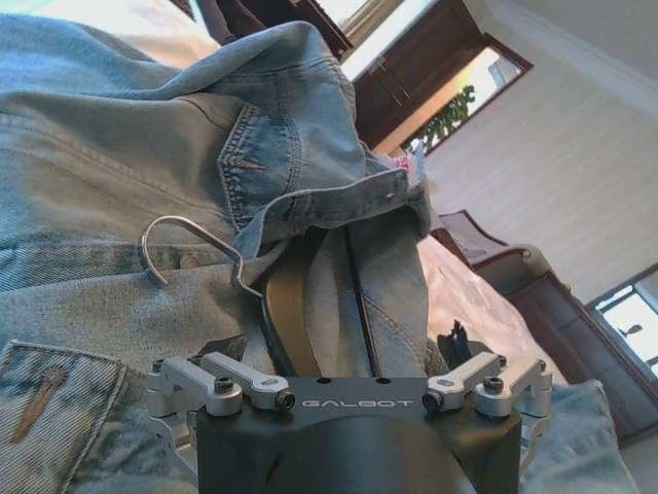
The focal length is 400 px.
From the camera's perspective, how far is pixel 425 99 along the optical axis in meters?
4.969

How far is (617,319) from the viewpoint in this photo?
9.701 ft

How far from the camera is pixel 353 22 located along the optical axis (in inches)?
190.44

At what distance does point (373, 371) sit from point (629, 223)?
365.6cm

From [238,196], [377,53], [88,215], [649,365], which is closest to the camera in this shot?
[88,215]

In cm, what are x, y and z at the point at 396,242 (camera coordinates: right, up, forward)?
(8.6, 0.8, 47.8)

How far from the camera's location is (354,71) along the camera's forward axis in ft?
15.589

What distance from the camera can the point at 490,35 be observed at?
4.600 metres

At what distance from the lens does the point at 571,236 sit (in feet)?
11.043

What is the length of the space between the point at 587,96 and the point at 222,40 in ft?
13.493

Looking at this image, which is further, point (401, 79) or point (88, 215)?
point (401, 79)

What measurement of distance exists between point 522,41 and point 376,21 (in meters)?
1.681

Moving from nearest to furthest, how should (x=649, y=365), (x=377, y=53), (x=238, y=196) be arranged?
(x=238, y=196) → (x=649, y=365) → (x=377, y=53)

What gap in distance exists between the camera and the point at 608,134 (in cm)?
344.4

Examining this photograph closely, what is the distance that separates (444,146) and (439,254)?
148.29 inches

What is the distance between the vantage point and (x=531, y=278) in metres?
3.022

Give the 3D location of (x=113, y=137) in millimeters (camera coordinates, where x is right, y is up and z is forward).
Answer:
(-151, 80, 286)

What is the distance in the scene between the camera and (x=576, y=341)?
2.692 meters

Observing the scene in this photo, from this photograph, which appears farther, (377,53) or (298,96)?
(377,53)

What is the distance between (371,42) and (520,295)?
3.468 metres

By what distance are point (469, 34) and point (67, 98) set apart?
5.339m

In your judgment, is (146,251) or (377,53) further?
(377,53)

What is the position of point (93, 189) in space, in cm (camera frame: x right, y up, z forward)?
(-15.5, 4.0, 26.8)
